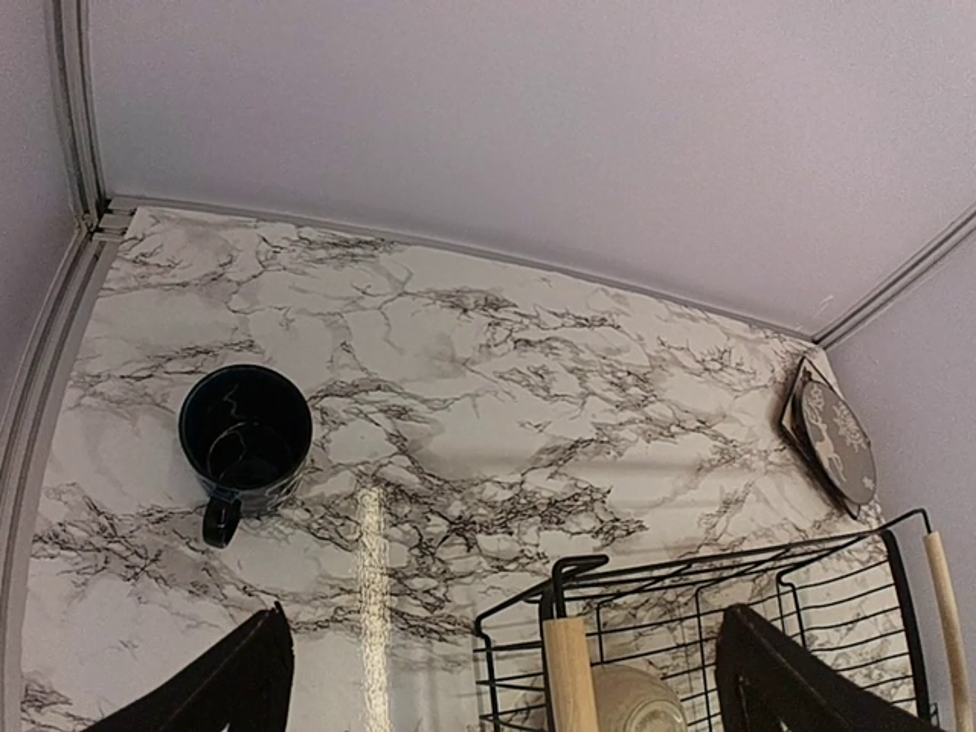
- Compute the distance along the gripper's forward axis from the finger tips to the handle. Measure in centimeters. Format: JSON
- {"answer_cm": 6.3}
- Compute the distance along the gripper's forward axis from the finger tips to the mug. Measure in centimeters. Format: JSON
- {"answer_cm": 24.1}
- For the gripper to line up with the handle, what vertical move in the tool frame is needed in centimeters? Format: JSON Positive means down.
- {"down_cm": 11.0}
